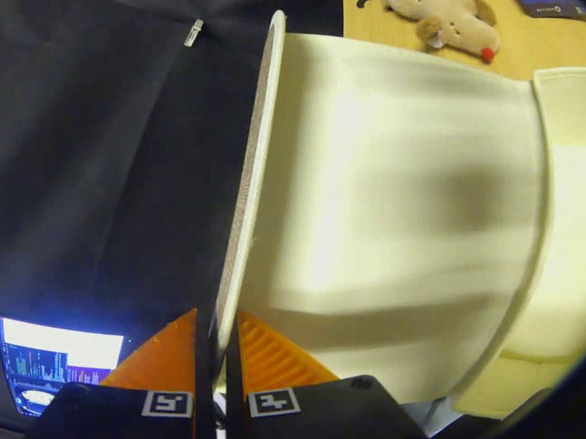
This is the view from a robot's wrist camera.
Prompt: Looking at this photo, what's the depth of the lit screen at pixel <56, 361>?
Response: about 46.6 cm

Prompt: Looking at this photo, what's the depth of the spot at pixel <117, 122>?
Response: about 61.4 cm

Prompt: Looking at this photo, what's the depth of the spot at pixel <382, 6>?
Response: about 44.4 cm

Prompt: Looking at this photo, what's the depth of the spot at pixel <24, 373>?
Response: about 40.4 cm

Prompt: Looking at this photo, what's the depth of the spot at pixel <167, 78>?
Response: about 67.3 cm

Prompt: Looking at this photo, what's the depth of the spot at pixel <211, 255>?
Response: about 82.1 cm

